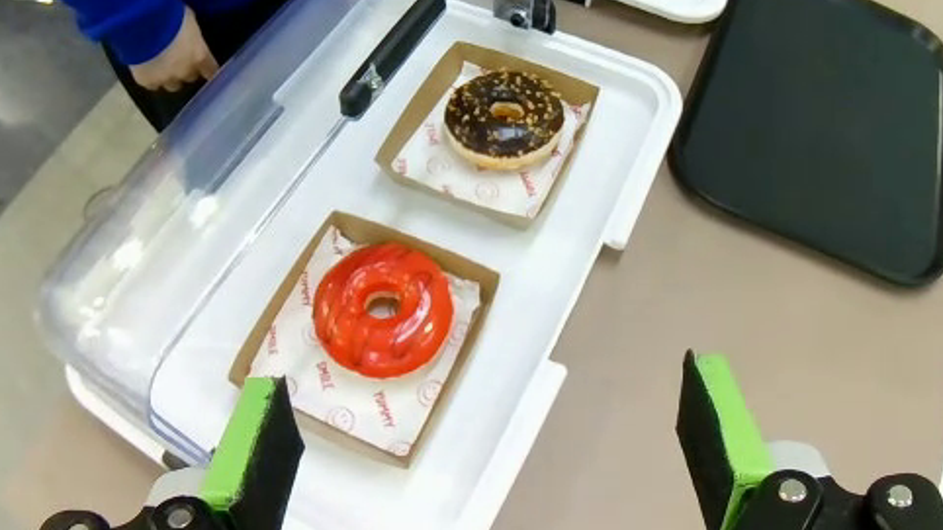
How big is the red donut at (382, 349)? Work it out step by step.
Actual size ≈ 8.8 cm
Edges: (316, 324), (450, 298)
Apparent size = sqrt((450 - 316)^2 + (324 - 298)^2) = 136 px
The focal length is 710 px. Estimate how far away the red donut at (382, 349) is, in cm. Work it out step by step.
Depth = focal length * actual size / apparent size = 710 * 8.8 / 136 = 45.9 cm
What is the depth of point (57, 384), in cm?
144.7
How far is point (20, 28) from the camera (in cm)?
217.0
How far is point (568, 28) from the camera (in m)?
0.645
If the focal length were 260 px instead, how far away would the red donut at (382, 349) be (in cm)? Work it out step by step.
Depth = focal length * actual size / apparent size = 260 * 8.8 / 136 = 16.8 cm
